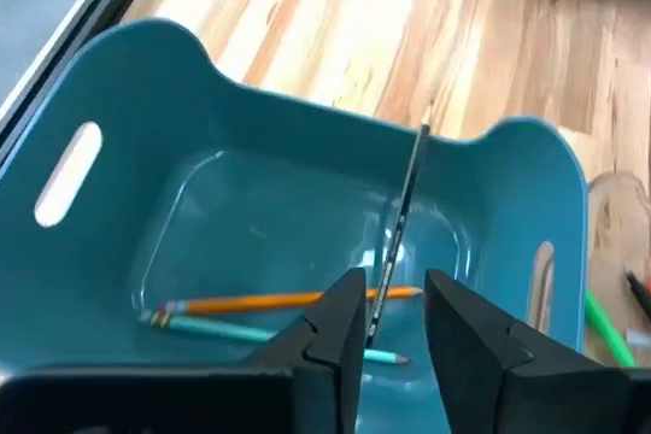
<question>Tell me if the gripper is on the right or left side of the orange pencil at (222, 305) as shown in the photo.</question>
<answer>right</answer>
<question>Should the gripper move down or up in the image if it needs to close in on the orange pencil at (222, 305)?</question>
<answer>down</answer>
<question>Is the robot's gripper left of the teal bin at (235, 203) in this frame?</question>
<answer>nope</answer>
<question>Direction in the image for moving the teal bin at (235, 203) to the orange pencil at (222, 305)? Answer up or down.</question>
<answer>down</answer>
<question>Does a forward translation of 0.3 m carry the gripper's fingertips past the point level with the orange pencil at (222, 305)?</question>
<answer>yep</answer>
